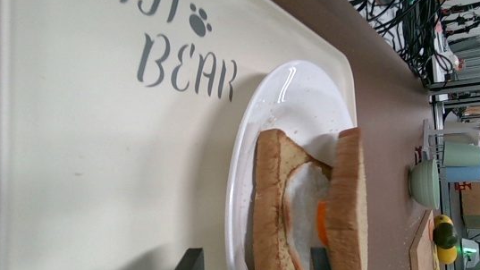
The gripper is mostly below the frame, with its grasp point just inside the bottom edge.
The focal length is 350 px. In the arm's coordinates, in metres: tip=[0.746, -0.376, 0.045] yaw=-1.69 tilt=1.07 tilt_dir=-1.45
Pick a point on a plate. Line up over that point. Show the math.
Plate: pixel (298, 99)
Spot straight below the gripper: (180, 255)
Error right in the picture ~ 0.105 m
Error up in the picture ~ 0.103 m
Picture right, in the arm's axes = (cos(yaw), sin(yaw)) = (cos(-1.69), sin(-1.69)) = (-0.119, -0.993)
Picture up, in the arm's axes = (-sin(yaw), cos(yaw)) = (0.993, -0.119)
Move = error right * picture right + error up * picture up = 0.105 * (-0.119, -0.993) + 0.103 * (0.993, -0.119) = (0.090, -0.117) m
Goal = tip + move = (0.746, -0.376) + (0.090, -0.117) = (0.836, -0.493) m
Length of the move = sqrt(0.090**2 + (-0.117)**2) = 0.148 m
Lined up before moving (within 0.02 m)? 0.148 >= 0.02, so no
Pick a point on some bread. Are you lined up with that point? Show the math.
Bread: pixel (345, 206)
Spot straight below the gripper: (180, 255)
Error right in the picture ~ 0.074 m
Error up in the picture ~ 0.022 m
Picture right, in the arm's axes = (cos(yaw), sin(yaw)) = (cos(-1.69), sin(-1.69)) = (-0.119, -0.993)
Picture up, in the arm's axes = (-sin(yaw), cos(yaw)) = (0.993, -0.119)
Move = error right * picture right + error up * picture up = 0.074 * (-0.119, -0.993) + 0.022 * (0.993, -0.119) = (0.013, -0.076) m
Goal = tip + move = (0.746, -0.376) + (0.013, -0.076) = (0.759, -0.452) m
Length of the move = sqrt(0.013**2 + (-0.076)**2) = 0.077 m
Lined up (within 0.02 m)? 0.077 >= 0.02, so no
